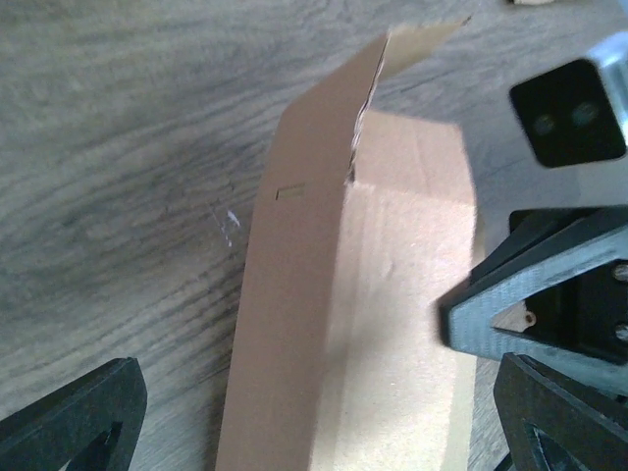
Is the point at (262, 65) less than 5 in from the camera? no
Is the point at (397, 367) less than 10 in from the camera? yes
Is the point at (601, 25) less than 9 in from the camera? no
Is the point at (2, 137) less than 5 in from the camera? no
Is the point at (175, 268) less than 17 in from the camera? yes
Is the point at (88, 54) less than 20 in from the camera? yes
